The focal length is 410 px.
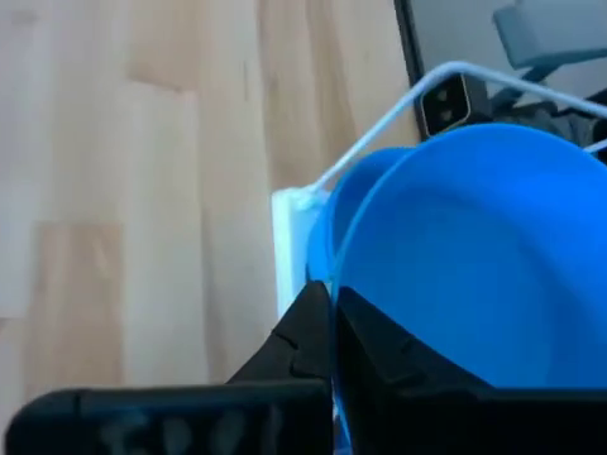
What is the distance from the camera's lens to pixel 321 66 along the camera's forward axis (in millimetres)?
322

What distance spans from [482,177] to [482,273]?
0.114 ft

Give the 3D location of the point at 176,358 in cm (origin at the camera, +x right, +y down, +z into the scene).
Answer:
(-6.9, 7.1, 21.9)

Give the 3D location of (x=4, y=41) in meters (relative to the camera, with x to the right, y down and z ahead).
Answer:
(-0.167, -0.104, 0.225)

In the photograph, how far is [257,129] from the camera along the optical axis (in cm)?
28.1

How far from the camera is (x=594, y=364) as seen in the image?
13.9cm

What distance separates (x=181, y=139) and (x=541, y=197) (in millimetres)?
200

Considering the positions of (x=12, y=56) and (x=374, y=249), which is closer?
(x=374, y=249)

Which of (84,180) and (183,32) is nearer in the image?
(84,180)

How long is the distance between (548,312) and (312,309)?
0.357 ft

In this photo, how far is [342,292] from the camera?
0.10 meters

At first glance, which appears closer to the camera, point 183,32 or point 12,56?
point 12,56

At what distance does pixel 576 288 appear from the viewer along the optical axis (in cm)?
14.6

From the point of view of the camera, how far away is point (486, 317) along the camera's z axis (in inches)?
5.71

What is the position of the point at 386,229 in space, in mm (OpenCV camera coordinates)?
(27, 1, 136)

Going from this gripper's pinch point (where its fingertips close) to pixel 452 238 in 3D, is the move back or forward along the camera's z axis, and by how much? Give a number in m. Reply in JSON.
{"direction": "forward", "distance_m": 0.036}

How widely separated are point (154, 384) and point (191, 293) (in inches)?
2.01

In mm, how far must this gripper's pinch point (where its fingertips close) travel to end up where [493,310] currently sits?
70

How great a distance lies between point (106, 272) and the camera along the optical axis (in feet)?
0.71

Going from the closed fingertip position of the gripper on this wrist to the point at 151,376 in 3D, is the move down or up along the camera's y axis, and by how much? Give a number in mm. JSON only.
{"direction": "down", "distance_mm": 58}

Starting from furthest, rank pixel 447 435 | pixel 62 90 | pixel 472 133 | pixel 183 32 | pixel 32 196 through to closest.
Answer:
pixel 183 32 → pixel 62 90 → pixel 32 196 → pixel 472 133 → pixel 447 435

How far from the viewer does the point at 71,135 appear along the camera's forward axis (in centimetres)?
22.7

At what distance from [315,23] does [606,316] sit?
28.9 centimetres

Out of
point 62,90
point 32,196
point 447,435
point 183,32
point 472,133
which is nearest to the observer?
point 447,435

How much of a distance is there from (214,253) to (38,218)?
93 mm

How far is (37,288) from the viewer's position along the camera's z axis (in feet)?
0.66

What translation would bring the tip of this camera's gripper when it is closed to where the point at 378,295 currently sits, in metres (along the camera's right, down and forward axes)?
(0.016, 0.002, 0.023)
